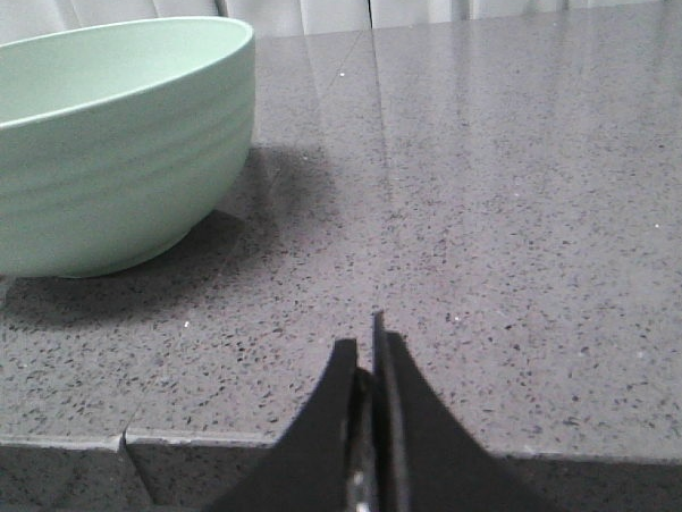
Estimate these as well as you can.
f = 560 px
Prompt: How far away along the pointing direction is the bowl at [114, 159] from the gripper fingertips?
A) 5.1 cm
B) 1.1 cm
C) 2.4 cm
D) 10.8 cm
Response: D

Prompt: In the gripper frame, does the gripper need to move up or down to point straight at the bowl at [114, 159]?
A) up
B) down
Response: A

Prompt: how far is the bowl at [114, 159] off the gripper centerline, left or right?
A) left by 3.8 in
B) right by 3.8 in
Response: A

